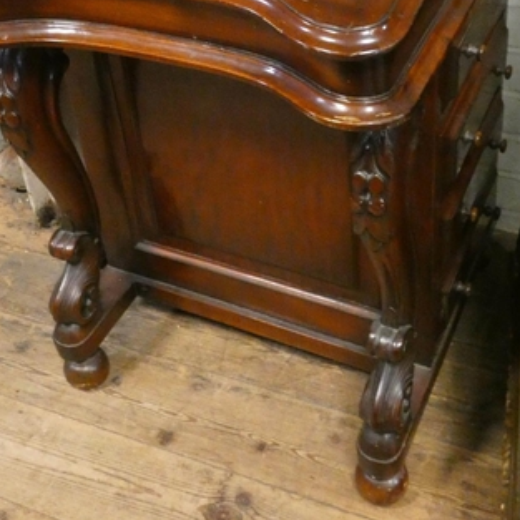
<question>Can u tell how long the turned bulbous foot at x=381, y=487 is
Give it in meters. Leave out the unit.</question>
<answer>0.06</answer>
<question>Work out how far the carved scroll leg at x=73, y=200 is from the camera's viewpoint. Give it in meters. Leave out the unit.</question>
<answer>1.84</answer>
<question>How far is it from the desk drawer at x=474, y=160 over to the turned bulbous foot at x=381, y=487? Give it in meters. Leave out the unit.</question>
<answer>0.43</answer>
